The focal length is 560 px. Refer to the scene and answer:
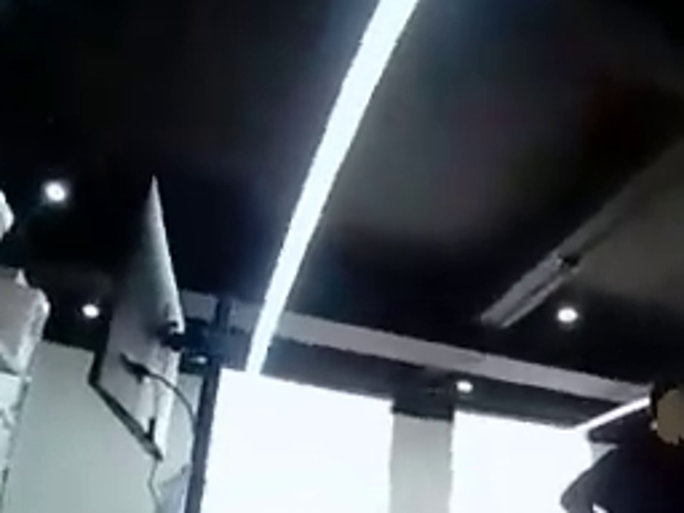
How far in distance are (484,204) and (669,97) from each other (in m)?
1.22

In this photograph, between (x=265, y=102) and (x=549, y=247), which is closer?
(x=265, y=102)

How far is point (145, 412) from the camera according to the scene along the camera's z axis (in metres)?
0.91

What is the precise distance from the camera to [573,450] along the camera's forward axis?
5.26m

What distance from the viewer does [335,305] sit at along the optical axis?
14.052 ft

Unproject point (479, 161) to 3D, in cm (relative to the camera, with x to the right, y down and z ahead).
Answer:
(70.8, -50.7, 286.9)

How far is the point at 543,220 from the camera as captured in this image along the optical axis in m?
3.15

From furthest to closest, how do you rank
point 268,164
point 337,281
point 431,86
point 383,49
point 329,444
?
point 329,444 → point 337,281 → point 268,164 → point 431,86 → point 383,49

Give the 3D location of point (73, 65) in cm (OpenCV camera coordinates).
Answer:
(-139.2, -100.7, 256.3)

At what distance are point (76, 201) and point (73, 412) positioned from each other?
1.85 m

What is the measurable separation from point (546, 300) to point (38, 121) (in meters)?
3.50

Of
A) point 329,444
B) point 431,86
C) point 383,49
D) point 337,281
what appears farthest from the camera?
point 329,444

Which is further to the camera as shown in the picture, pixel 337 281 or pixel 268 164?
pixel 337 281

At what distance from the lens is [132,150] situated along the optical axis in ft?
10.05

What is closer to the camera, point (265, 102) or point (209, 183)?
point (265, 102)

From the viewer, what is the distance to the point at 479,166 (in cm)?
289.4

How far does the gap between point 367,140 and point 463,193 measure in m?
0.64

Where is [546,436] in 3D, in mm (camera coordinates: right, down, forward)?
(2082, 1831, 5296)

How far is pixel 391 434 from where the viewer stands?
5028mm

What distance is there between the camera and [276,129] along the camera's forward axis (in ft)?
9.28

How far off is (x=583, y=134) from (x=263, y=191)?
1.78 metres

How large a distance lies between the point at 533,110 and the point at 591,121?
30.0 cm

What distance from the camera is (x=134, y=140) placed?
2.98 m
